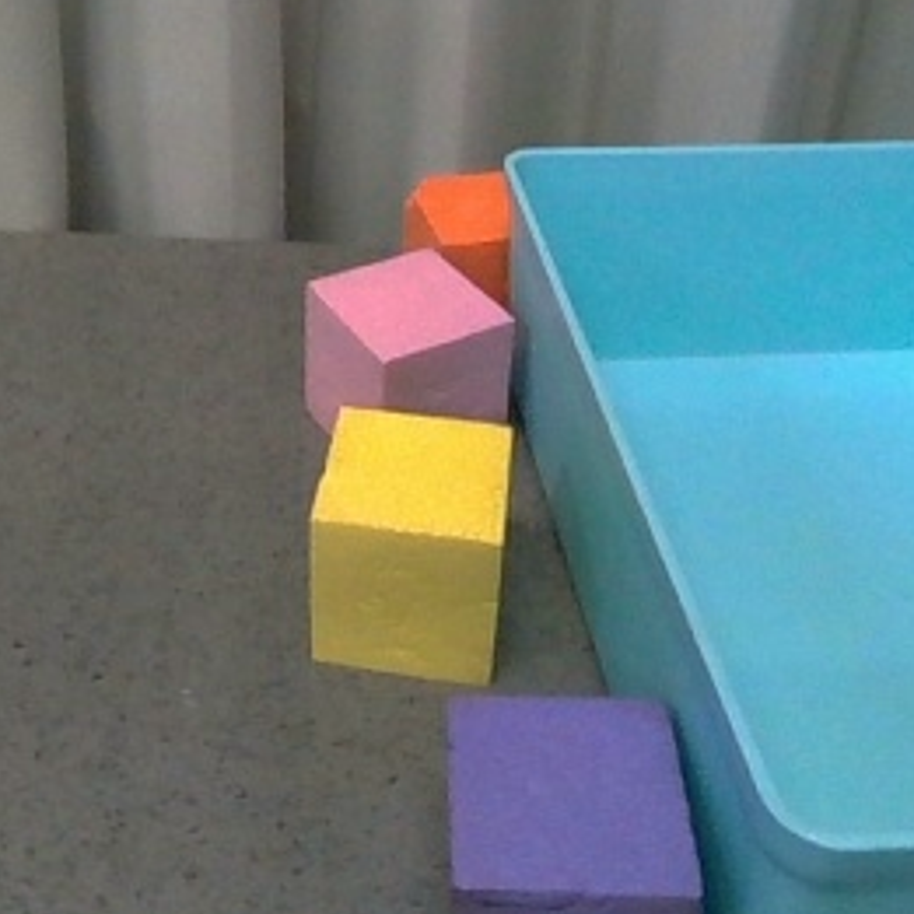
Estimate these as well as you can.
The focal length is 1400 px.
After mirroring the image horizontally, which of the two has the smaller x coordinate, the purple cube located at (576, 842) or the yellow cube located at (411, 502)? The purple cube.
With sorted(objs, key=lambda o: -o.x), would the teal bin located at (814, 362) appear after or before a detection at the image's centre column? Before.
